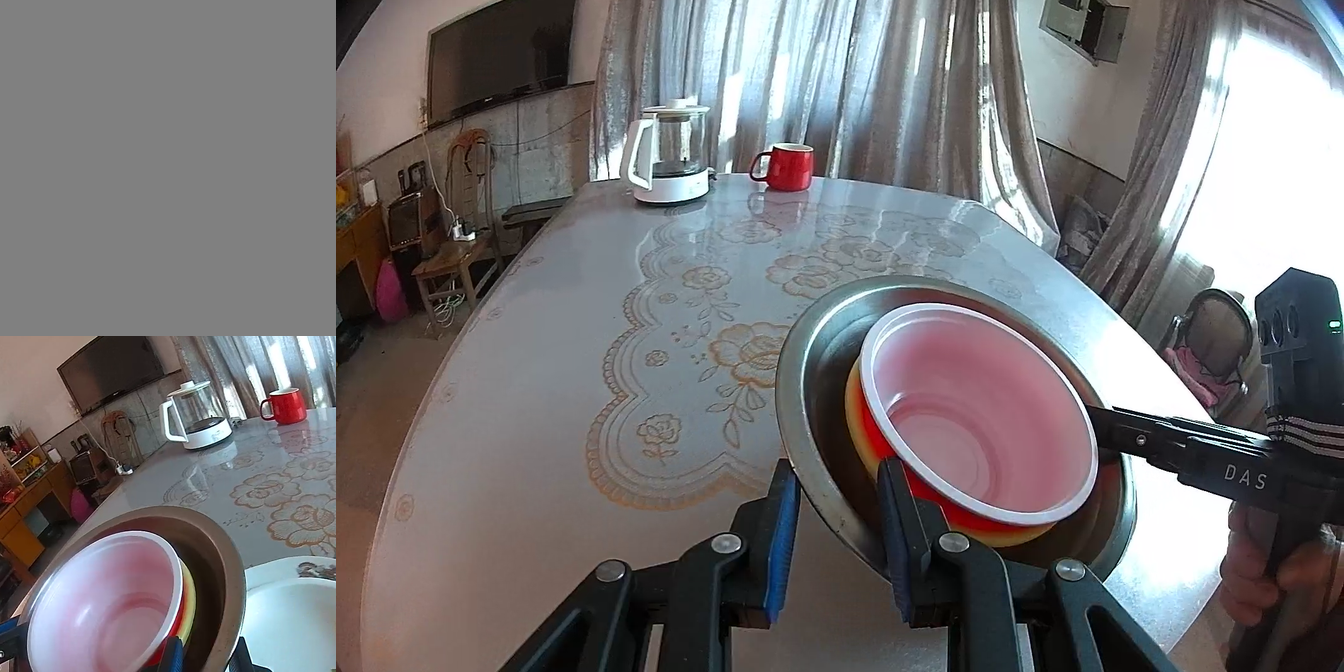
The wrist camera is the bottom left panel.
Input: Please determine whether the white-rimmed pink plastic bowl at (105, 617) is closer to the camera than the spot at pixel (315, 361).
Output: yes
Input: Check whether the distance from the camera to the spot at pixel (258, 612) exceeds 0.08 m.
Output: yes
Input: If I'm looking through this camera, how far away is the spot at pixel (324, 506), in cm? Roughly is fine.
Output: The camera is separated from the spot at pixel (324, 506) by 31 cm.
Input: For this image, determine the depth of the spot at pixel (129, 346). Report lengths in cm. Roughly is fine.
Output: Looking through the camera, the spot at pixel (129, 346) is about 191 cm away.
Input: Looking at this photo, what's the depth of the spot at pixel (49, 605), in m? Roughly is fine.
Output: Looking through the camera, the spot at pixel (49, 605) is about 0.17 m away.
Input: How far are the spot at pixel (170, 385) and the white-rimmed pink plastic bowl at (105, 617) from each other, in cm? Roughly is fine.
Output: From the spot at pixel (170, 385) to the white-rimmed pink plastic bowl at (105, 617) it is 209 cm.
